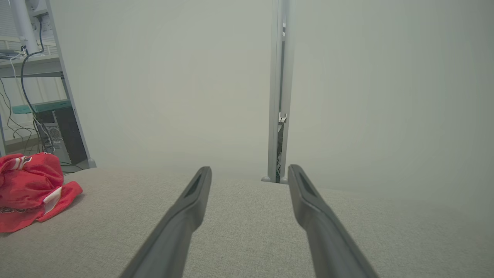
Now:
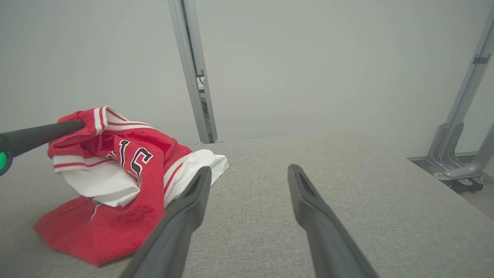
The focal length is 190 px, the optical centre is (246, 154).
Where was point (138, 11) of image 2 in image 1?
[244, 60]
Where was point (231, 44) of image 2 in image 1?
[319, 95]
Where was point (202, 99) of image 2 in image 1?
[279, 139]
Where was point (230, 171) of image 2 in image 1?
hidden
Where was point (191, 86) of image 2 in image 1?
[272, 126]
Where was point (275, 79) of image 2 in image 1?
[357, 132]
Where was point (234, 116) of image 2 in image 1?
[306, 159]
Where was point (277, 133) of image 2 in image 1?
[348, 185]
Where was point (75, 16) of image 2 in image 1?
[194, 59]
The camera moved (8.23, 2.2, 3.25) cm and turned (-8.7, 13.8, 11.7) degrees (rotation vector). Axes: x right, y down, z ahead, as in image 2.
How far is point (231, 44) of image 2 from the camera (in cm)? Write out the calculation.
Match in image 1: (319, 95)
Lens distortion: small
Corrected for the turn = (319, 95) rotated by (8.7, -13.8, -11.7) degrees = (257, 56)
Disparity in x = 257 - 231 = 26 px
Pixels from centre = 257 - 246 = 11 px
Depth = (focal length × move right - pixels from centre × move ahead) / disparity = (190 × 8.23 - 11 × 3.25) / 26 = (1563.7 - 35.75) / 26 = 1527.95 / 26 = 58.8 cm
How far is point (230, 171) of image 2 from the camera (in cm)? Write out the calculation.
Match in image 1: hidden, so can't triangulate
Depth by eye ≈ 31.9 cm
